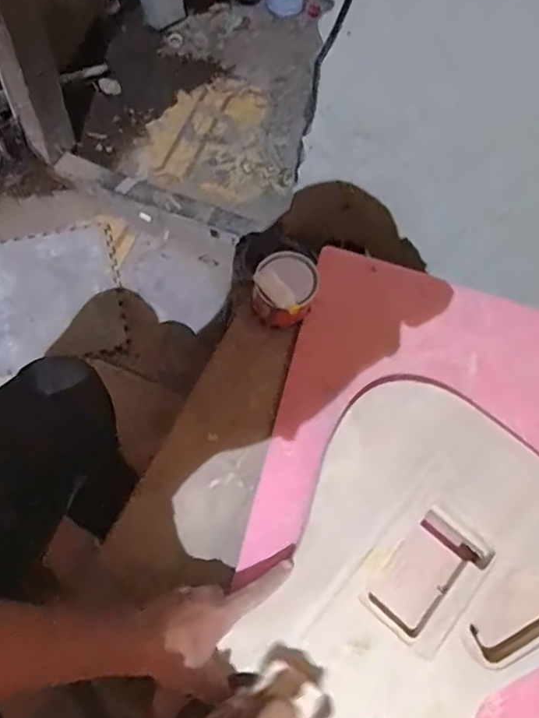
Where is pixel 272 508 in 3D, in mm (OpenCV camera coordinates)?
(2, 165, 621)

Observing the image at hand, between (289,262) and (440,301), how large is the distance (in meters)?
0.22

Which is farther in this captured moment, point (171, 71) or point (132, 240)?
point (171, 71)

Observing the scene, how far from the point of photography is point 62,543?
0.58 m

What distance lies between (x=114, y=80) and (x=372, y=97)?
77.0 centimetres

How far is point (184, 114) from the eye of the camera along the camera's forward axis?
1344mm

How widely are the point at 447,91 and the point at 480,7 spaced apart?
0.12 m

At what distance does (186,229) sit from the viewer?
3.927ft

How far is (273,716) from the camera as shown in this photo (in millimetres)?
443

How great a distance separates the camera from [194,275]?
3.818ft

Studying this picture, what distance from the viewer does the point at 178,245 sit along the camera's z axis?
46.97 inches

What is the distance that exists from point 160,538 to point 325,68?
24.96 inches

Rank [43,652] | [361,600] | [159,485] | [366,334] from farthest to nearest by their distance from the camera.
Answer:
[366,334] > [159,485] > [361,600] > [43,652]

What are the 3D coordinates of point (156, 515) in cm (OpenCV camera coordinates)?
(-12.6, 17.3, 61.3)

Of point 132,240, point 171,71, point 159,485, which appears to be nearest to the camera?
point 159,485

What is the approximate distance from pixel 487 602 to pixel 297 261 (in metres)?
0.40

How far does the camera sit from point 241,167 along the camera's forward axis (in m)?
1.28

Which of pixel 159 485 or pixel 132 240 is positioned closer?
pixel 159 485

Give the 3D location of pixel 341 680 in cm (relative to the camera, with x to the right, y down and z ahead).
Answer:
(6.6, 29.9, 53.2)

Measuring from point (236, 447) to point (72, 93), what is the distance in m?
1.02

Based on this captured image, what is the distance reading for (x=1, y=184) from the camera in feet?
3.94

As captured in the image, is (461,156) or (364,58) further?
(461,156)

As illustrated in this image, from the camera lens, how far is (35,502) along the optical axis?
0.51 meters
